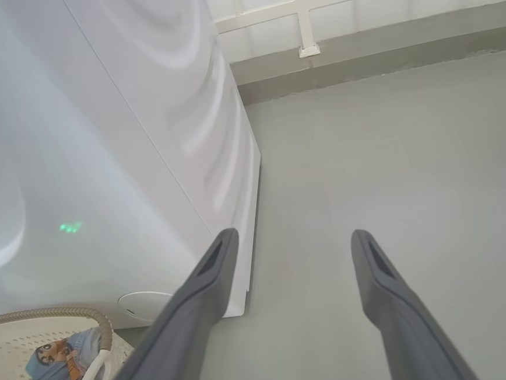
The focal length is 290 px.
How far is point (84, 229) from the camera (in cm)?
27.8
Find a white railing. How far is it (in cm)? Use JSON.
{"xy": [306, 2], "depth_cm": 89.4}
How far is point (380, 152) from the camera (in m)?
0.655
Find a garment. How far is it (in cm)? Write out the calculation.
Pixel: (62, 358)
Edge pixels: (30, 374), (98, 349)
Size in the image = √((98 - 30)² + (374 - 349)²) = 72 px
Actual size ≈ 7.6 cm
Depth = focal length · actual size / size in the image = 290 · 7.6 / 72 = 30.6 cm
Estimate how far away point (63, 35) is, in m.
0.184
